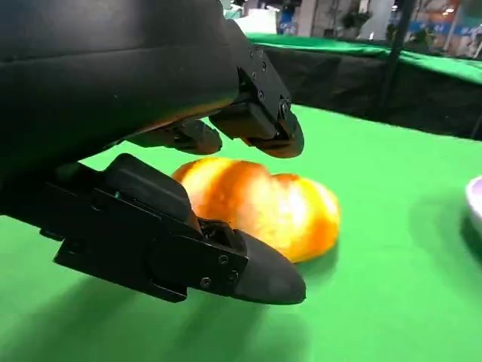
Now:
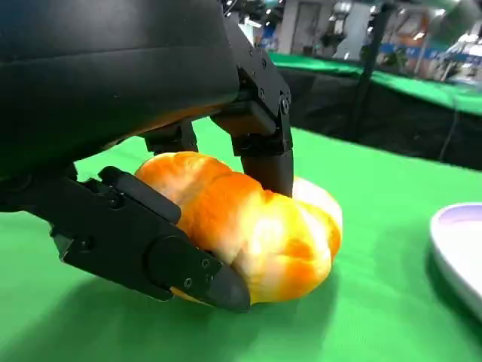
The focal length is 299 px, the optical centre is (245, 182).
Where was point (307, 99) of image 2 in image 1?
[332, 82]
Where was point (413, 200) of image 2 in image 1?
[445, 174]
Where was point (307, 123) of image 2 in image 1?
[332, 105]
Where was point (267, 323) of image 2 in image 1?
[317, 273]
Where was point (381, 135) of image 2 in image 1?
[409, 115]
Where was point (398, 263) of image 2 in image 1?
[433, 227]
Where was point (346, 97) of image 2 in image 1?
[373, 78]
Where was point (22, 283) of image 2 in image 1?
hidden
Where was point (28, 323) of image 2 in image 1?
hidden
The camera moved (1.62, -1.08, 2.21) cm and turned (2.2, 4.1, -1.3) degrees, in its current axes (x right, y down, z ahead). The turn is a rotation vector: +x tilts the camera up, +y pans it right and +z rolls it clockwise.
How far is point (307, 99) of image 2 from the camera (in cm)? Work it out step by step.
In image 1: (332, 82)
Lens distortion: small
Corrected for the turn = (332, 82) rotated by (-2.2, -4.1, 1.3) degrees = (310, 98)
Shift in x = 310 − 307 = 3 px, too small to triangulate
Depth by eye ≈ 88.8 cm
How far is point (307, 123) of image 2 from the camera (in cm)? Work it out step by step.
In image 1: (332, 105)
Lens distortion: small
Corrected for the turn = (332, 105) rotated by (-2.2, -4.1, 1.3) degrees = (310, 120)
Shift in x = 310 − 307 = 3 px, too small to triangulate
Depth by eye ≈ 91.3 cm
